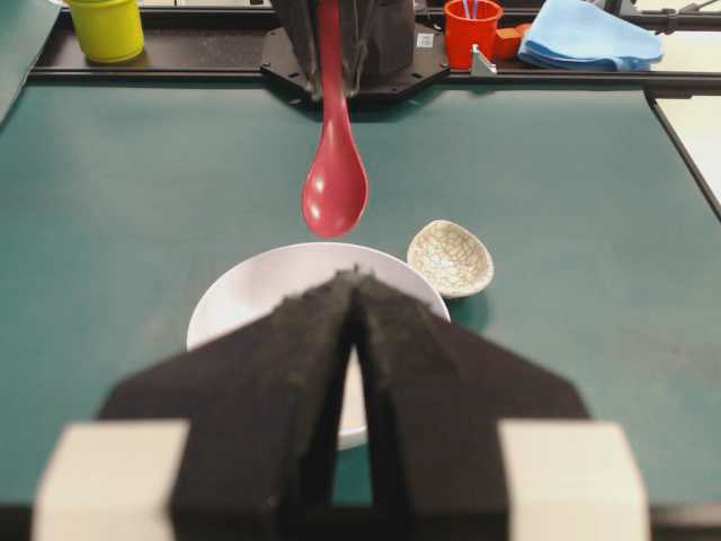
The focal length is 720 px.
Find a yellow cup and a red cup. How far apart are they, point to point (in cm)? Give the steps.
Yellow cup: pixel (108, 28), depth ≈ 75.3 cm
Red cup: pixel (471, 30), depth ≈ 76.1 cm
Gap across the image ≈ 38.3 cm
Depth gap = 76.1 - 75.3 = 0.8 cm
Total distance = sqrt(gap across the image^2 + depth gap^2) = sqrt(38.3^2 + 0.8^2) = 38.3 cm
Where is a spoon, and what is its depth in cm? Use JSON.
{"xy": [334, 186], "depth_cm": 25.7}
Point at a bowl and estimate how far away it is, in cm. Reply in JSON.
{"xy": [242, 295], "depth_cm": 47.1}
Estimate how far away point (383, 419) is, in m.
0.07
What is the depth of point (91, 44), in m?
0.76
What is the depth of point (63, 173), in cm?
61.7
